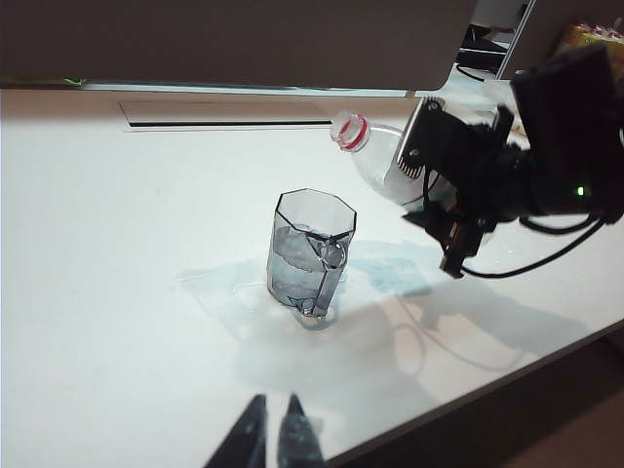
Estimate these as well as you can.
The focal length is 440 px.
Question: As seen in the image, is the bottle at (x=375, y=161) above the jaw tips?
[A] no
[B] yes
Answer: [B] yes

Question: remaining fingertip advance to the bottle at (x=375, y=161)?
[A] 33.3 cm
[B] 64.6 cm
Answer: [A] 33.3 cm

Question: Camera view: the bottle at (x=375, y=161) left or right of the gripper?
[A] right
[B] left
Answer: [A] right

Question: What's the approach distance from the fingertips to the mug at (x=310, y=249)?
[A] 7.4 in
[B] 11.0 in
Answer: [B] 11.0 in

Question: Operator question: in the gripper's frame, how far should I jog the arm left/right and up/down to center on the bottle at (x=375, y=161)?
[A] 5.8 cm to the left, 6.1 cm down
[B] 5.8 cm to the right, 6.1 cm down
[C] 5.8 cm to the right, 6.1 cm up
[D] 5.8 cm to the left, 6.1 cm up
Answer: [B] 5.8 cm to the right, 6.1 cm down

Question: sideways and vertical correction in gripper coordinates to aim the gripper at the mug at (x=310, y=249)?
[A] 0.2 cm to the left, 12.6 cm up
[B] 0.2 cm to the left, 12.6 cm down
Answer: [B] 0.2 cm to the left, 12.6 cm down

